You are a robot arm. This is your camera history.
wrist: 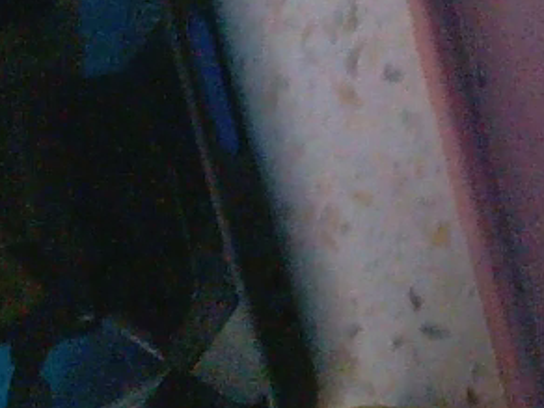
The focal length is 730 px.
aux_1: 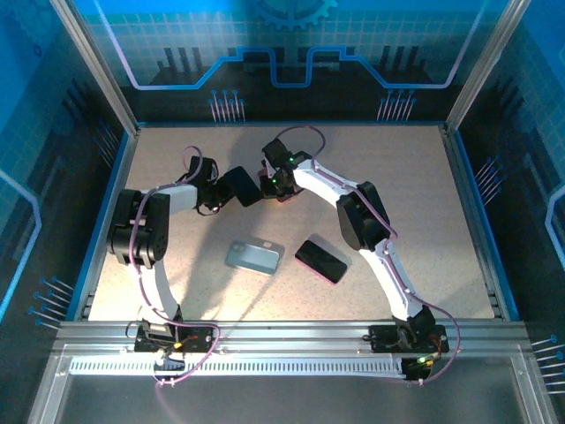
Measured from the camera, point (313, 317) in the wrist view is 4 in away.
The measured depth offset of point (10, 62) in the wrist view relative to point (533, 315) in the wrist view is 1 in.
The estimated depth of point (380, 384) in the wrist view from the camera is 4 in.
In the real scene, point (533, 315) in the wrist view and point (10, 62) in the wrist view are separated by 3 in, point to point.
